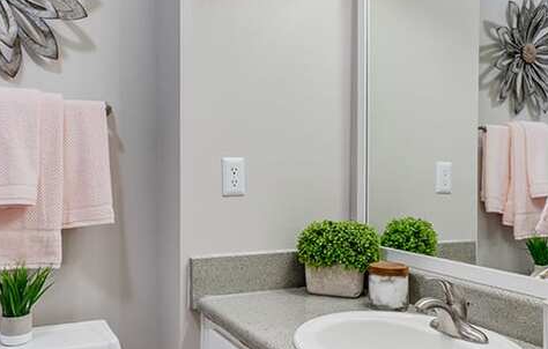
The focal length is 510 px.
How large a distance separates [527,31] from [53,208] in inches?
50.2

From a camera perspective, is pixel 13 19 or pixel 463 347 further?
pixel 13 19

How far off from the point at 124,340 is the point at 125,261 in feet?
0.82

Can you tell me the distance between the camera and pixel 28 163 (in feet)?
4.36

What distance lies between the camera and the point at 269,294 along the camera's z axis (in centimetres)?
152

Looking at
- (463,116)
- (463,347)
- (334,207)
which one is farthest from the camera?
(334,207)

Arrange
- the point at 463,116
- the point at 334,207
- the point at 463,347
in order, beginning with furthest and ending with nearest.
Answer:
the point at 334,207
the point at 463,116
the point at 463,347

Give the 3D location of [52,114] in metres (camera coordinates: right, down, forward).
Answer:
(-0.62, -0.17, 1.40)

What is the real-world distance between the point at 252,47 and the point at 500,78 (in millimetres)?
684

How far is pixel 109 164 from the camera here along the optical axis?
1529mm

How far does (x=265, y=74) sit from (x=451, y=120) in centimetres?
55

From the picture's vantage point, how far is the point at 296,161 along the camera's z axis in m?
1.63

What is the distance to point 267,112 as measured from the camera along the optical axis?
158 cm

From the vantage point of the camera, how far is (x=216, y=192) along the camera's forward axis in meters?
1.50

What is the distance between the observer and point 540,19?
1.19m

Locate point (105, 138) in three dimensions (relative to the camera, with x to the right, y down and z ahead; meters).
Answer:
(-0.50, -0.11, 1.49)

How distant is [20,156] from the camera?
1321 mm

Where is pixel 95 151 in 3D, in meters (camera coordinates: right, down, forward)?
(-0.52, -0.07, 1.46)

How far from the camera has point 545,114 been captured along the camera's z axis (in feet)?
3.86

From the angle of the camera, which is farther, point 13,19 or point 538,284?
point 13,19

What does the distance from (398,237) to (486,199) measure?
0.33m

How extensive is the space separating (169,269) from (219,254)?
172mm
